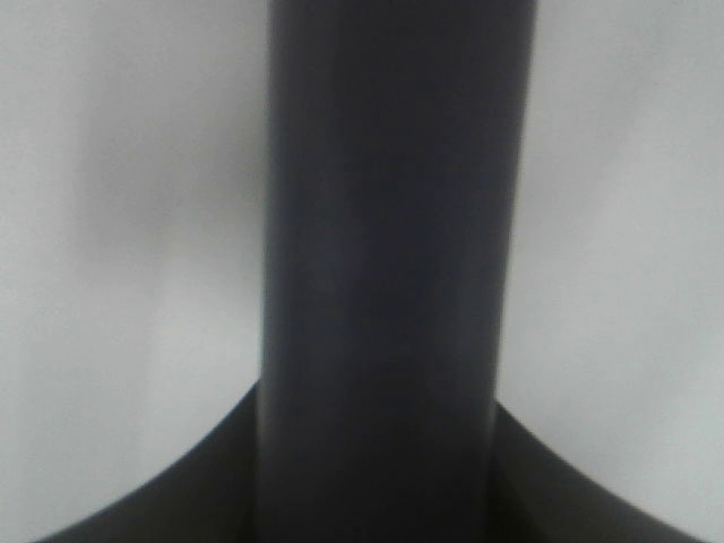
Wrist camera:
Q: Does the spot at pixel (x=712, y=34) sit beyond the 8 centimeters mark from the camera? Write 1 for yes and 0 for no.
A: 1
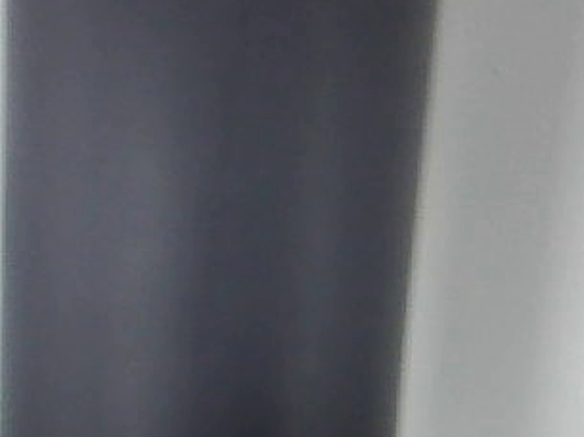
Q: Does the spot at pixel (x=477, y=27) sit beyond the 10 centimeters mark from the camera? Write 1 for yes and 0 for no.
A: 1
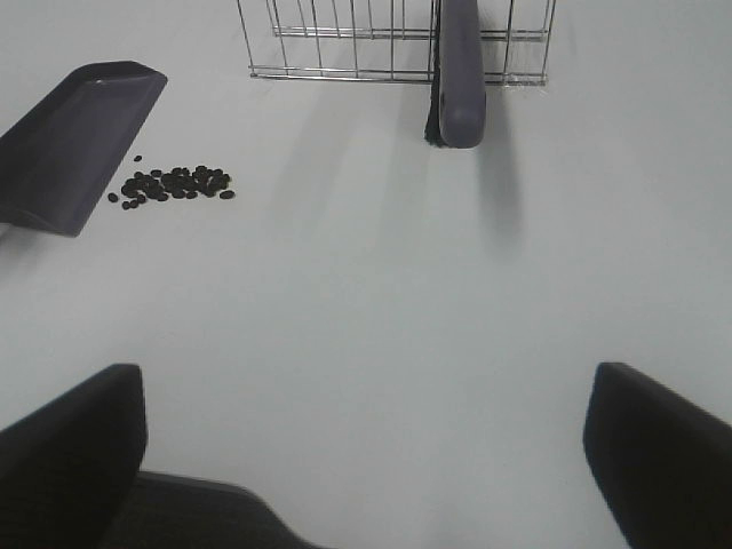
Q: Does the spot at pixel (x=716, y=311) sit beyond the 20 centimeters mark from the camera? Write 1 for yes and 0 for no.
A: 1
